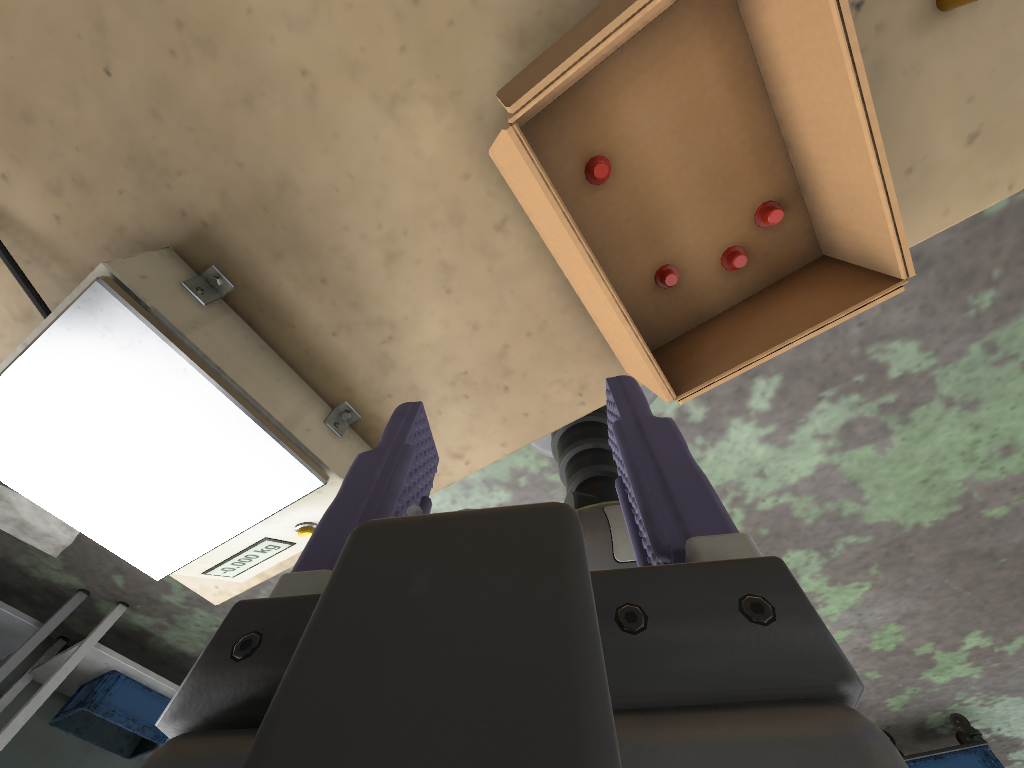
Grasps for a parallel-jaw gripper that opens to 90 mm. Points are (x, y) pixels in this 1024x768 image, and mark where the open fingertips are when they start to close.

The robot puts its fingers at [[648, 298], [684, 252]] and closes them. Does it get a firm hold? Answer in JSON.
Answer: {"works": false, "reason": "blocked"}

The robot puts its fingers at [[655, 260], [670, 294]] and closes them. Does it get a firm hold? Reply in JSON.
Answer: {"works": true}

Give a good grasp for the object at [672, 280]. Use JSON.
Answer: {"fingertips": [[652, 254], [679, 296]]}

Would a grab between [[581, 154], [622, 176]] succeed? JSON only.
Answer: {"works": false, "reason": "blocked"}

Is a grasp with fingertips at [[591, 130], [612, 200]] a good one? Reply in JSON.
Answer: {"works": true}

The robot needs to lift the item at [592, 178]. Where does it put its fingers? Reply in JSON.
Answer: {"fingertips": [[588, 138], [612, 193]]}

